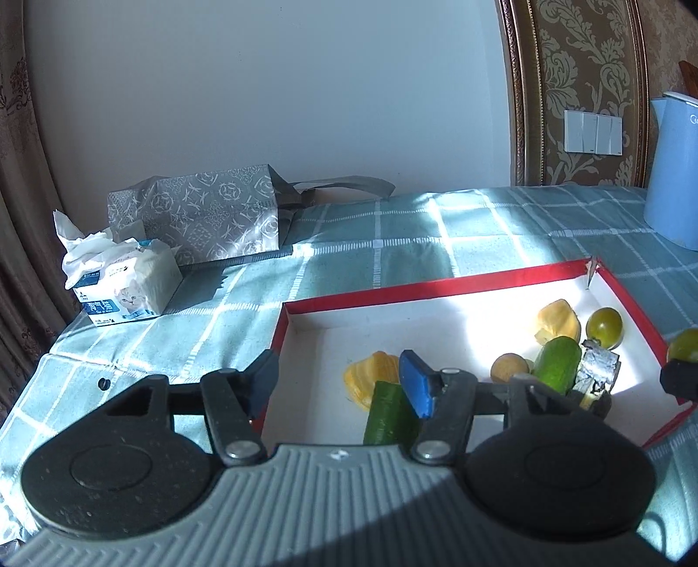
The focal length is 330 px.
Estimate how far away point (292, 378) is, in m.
0.249
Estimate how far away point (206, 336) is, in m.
0.315
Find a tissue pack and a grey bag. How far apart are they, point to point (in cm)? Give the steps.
Tissue pack: pixel (124, 283), depth ≈ 32.6 cm
Grey bag: pixel (196, 218), depth ≈ 42.3 cm
Difference across the image ≈ 10.5 cm
Depth difference = 42.3 - 32.6 = 9.7 cm
Straight-line distance = √(difference across the image² + depth difference²) = √(10.5² + 9.7²) = 14.3 cm
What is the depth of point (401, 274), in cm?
35.0
